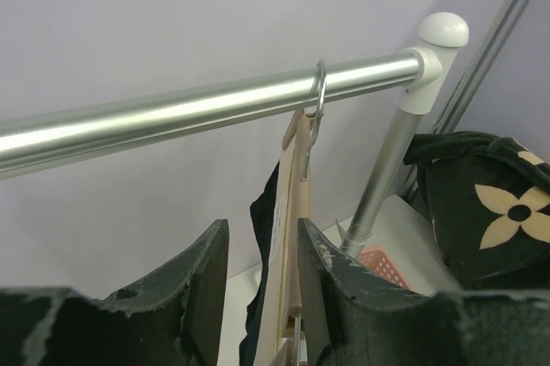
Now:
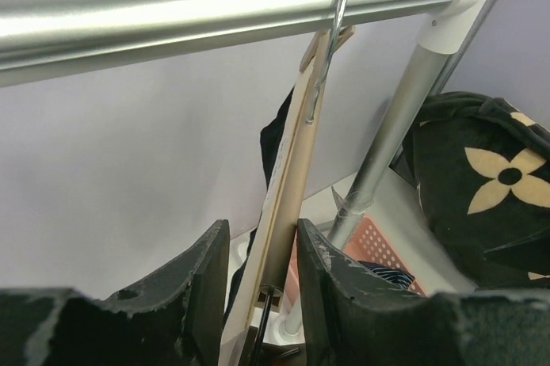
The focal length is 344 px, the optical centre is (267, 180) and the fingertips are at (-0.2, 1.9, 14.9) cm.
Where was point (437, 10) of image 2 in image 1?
[406, 84]
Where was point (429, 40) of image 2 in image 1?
[406, 104]
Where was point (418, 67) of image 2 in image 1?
[398, 126]
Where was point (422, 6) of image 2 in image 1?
[391, 84]
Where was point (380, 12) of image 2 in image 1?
[355, 91]
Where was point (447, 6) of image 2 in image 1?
[413, 81]
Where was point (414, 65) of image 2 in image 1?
[395, 124]
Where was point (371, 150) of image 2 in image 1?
[367, 190]
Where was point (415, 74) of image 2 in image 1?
[397, 131]
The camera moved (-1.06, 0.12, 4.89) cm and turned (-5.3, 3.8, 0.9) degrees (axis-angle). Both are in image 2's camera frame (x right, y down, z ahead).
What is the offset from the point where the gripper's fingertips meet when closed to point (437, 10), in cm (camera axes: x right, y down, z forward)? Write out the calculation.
Match in image 1: (406, 84)
Lens distortion: small
With the camera's turn undone = (406, 84) rotated by (5.3, -3.8, -0.9) degrees = (382, 49)
Parallax in x = 382 - 437 = -55 px
Pixels from centre = 382 - 267 = 115 px
Depth = (focal length * move right - pixels from centre * move ahead) / parallax = (344 * (-1.06) - 115 * 4.89) / (-55) = (-364.64 - 562.35) / (-55) = -926.99 / (-55) = 16.9 cm
Right of the camera ≈ 8.5 cm
Down from the camera ≈ -8.5 cm
Offset = (right, down, depth) - fingertips = (8.5, -8.5, 16.9) - (-0.2, 1.9, 14.9) = (8.7, -10.4, 2.0) cm
Between the fingers? no
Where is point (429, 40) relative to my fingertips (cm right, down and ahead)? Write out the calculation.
Match in image 1: (406, 104)
Lens distortion: small
With the camera's turn undone = (406, 104) rotated by (5.3, -3.8, -0.9) degrees = (382, 70)
Parallax in x = 382 - 429 = -47 px
Pixels from centre = 382 - 267 = 115 px
Depth = (focal length * move right - pixels from centre * move ahead) / parallax = (344 * (-1.06) - 115 * 4.89) / (-47) = (-364.64 - 562.35) / (-47) = -926.99 / (-47) = 19.7 cm
Right of the camera = (x - centre x) * depth / focal length = (429 - 267) * 19.7 / 344 = 9.3 cm
Down from the camera = (y - centre y) * depth / focal length = (40 - 180) * 19.7 / 344 = -8.0 cm
Offset = (right, down, depth) - fingertips = (9.3, -8.0, 19.7) - (-0.2, 1.9, 14.9) = (9.5, -9.9, 4.8) cm
Between the fingers? no
